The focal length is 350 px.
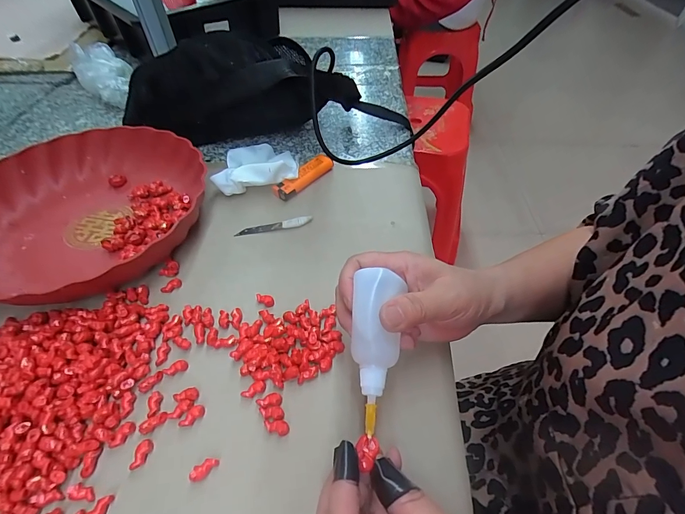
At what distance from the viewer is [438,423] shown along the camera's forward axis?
0.25 meters

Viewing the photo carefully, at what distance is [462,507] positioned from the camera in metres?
0.21

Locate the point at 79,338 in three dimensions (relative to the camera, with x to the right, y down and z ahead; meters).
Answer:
(-0.207, 0.064, 0.277)

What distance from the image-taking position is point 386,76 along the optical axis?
25.27 inches

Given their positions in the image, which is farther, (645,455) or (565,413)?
(565,413)

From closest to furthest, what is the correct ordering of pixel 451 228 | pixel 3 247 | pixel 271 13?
pixel 3 247 < pixel 271 13 < pixel 451 228

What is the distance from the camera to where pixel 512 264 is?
307mm

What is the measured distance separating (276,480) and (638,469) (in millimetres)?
203

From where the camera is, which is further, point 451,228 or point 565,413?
point 451,228

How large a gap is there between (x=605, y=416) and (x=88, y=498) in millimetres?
314

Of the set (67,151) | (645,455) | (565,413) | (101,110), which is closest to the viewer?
(645,455)

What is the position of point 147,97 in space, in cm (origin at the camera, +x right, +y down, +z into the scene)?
(-25.9, -21.1, 46.7)

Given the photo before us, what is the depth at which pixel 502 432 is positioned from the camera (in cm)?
34.5

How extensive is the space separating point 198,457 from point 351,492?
0.12 metres

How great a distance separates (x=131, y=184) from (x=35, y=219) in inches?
4.08

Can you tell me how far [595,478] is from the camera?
0.618ft

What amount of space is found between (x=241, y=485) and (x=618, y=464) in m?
0.22

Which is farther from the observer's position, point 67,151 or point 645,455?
point 67,151

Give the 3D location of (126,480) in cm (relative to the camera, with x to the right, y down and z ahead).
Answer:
(-14.2, 14.6, 23.1)

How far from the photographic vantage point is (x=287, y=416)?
255 millimetres

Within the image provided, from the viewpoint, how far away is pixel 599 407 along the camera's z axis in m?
0.20

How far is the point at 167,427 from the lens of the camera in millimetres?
253

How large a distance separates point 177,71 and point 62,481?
42.7cm
